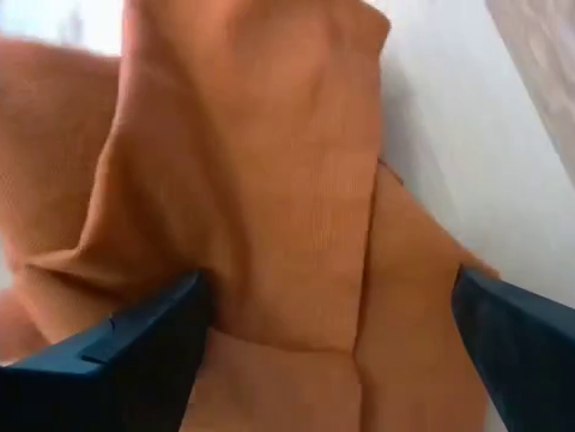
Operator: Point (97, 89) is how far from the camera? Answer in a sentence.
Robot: Point (97, 89) appears at a camera distance of 10.1 cm.
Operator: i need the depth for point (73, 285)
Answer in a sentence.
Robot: The camera sees point (73, 285) at a depth of 8.7 cm.
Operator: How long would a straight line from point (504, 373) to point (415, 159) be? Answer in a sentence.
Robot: The distance of point (504, 373) from point (415, 159) is about 9.9 cm.
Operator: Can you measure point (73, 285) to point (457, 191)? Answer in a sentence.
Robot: The estimated distance from point (457, 191) to point (73, 285) is 13.7 cm.
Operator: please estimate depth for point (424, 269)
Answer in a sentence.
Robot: From where the picture was taken, point (424, 269) is about 12.2 cm away.
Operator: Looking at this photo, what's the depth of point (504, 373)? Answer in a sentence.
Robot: Point (504, 373) appears at a camera distance of 8.2 cm.
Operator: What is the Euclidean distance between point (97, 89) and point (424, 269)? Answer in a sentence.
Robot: The actual distance between point (97, 89) and point (424, 269) is close to 10.7 cm.
